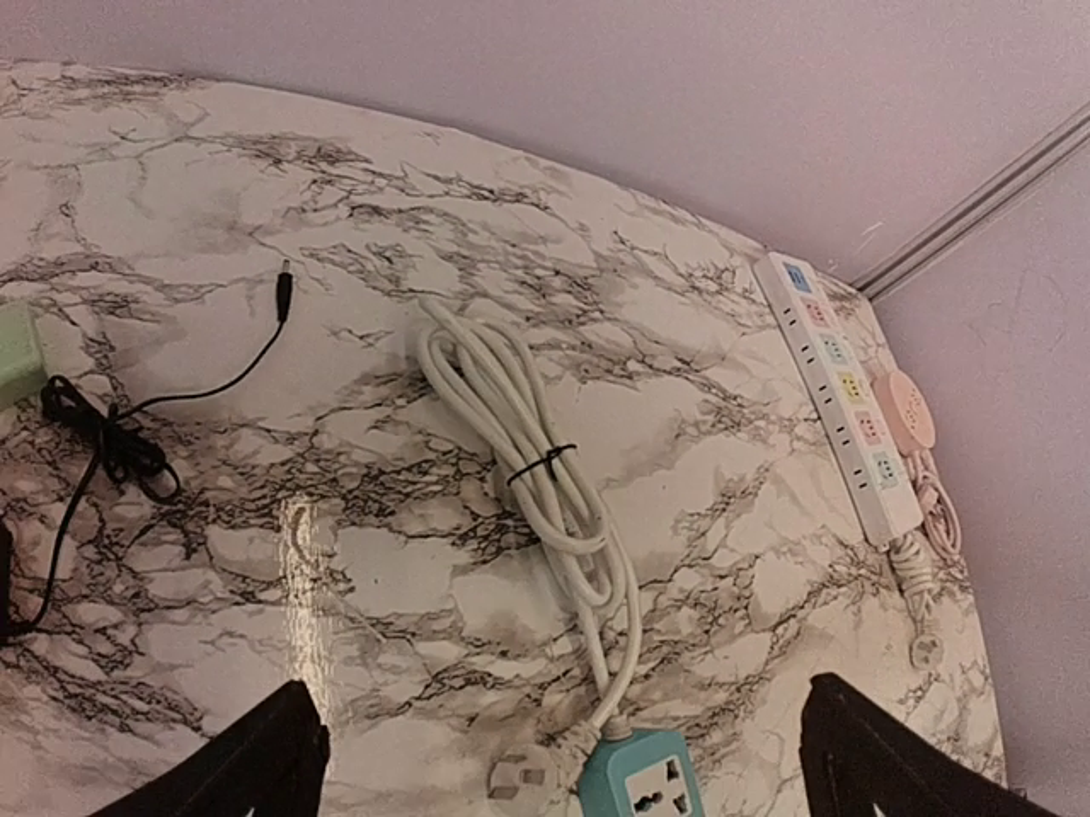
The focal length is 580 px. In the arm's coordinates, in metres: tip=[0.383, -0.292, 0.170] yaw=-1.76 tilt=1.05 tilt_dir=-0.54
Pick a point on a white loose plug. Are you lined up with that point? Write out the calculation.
White loose plug: pixel (515, 780)
Where the gripper would land if lowered vertically: (370, 713)
Offset right in the image ~ 0.069 m
Offset up in the image ~ -0.030 m
Image right, in the arm's axes = (cos(yaw), sin(yaw)) = (cos(-1.76), sin(-1.76)) = (-0.188, -0.982)
Image up, in the arm's axes = (-sin(yaw), cos(yaw)) = (0.982, -0.188)
Move = offset right * image right + offset up * image up = 0.069 * (-0.188, -0.982) + (-0.030) * (0.982, -0.188) = (-0.042, -0.062) m
New position = tip + move = (0.383, -0.292) + (-0.042, -0.062) = (0.341, -0.354) m
Distance to move = sqrt((-0.042)**2 + (-0.062)**2) = 0.075 m
Lined up (within 0.02 m)? 0.075 >= 0.02, so no
